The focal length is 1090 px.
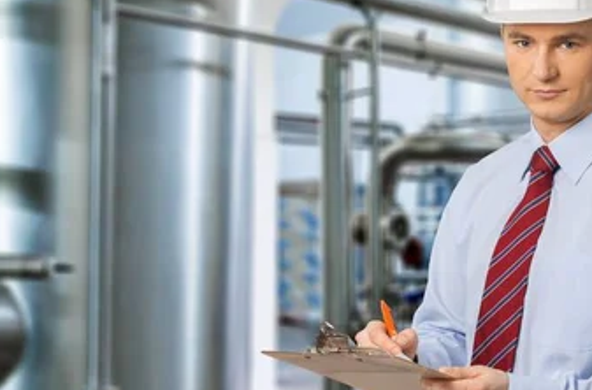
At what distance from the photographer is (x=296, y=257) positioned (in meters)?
8.88

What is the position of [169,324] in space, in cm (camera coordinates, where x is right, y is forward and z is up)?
(-23, 200, -24)

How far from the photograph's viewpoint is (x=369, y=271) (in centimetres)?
223

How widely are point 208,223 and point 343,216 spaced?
0.27 meters

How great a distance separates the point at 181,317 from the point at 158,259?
0.40 feet

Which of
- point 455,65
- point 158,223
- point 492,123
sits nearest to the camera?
point 158,223

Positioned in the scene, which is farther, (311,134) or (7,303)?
(311,134)

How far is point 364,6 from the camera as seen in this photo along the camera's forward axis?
209 cm

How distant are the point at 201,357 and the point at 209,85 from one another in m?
0.52

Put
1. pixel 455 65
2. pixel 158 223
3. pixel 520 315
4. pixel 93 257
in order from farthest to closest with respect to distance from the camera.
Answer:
pixel 455 65 > pixel 158 223 > pixel 93 257 > pixel 520 315

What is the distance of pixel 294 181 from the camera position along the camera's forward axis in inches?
339

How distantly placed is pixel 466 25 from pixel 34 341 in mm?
1064

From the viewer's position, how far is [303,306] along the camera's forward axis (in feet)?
29.7

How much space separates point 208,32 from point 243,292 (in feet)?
1.75

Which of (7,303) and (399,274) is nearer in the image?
(7,303)

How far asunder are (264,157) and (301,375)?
1.67 metres

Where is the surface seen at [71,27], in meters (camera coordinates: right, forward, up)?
(-0.39, 1.93, 0.29)

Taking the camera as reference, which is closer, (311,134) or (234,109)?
(234,109)

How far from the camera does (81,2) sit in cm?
194

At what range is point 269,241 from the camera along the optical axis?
18.8 ft

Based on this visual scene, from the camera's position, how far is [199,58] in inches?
81.2

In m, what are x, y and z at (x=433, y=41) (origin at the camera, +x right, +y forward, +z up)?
(0.31, 2.48, 0.35)

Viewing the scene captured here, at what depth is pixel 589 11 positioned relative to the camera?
67 cm
